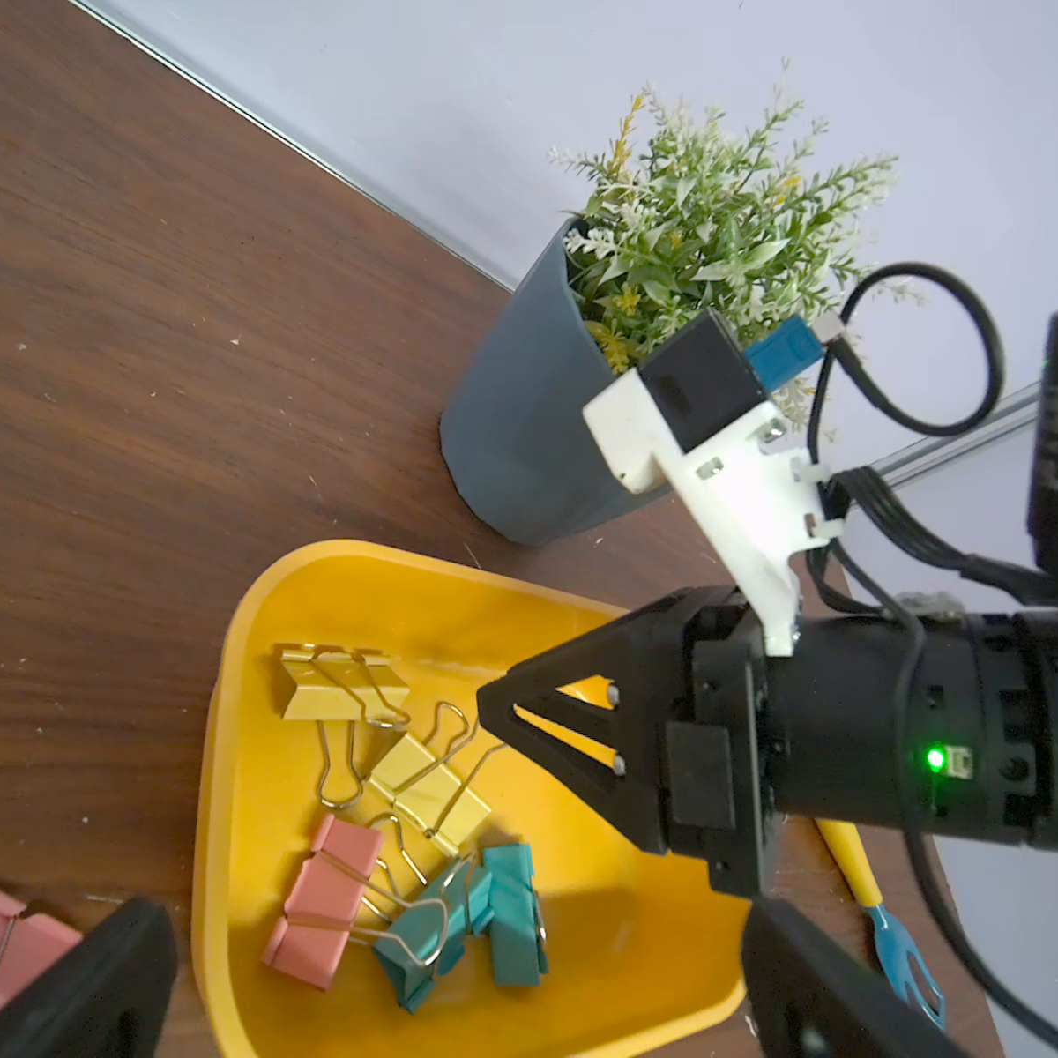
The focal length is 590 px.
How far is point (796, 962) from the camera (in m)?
0.078
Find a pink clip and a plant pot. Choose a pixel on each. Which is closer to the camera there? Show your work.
Pink clip: at (304, 949), depth: about 20.4 cm
Plant pot: at (528, 468), depth: about 30.4 cm
Compare the depths: 20.4 < 30.4
Closer to the camera: pink clip
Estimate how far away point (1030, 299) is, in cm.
51.3
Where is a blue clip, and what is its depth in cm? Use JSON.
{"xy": [516, 909], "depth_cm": 25.4}
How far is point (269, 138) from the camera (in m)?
0.369
